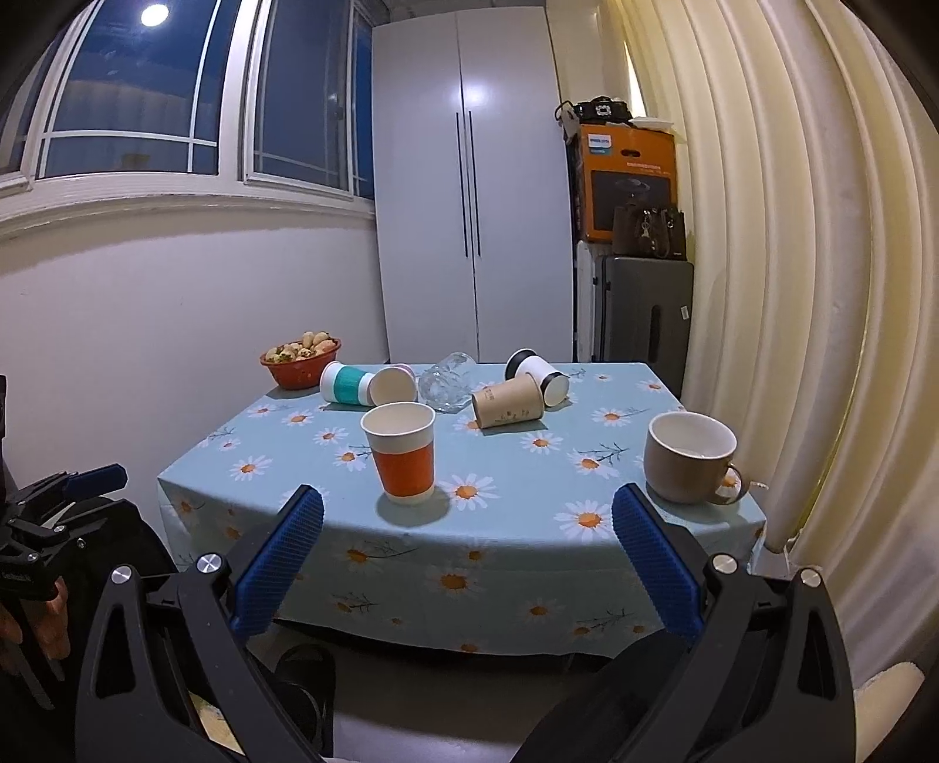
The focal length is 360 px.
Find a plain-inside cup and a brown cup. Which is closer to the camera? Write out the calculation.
Plain-inside cup: at (412, 435), depth ≈ 32.4 cm
Brown cup: at (513, 401), depth ≈ 48.6 cm
Compare the depths: 32.4 < 48.6
Closer to the camera: plain-inside cup
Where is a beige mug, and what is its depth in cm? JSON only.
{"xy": [699, 444], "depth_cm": 33.9}
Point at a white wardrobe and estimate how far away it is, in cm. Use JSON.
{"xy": [470, 162], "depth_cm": 155.6}
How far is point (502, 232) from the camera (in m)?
1.67
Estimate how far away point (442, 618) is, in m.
0.37
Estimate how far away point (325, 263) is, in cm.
136.1
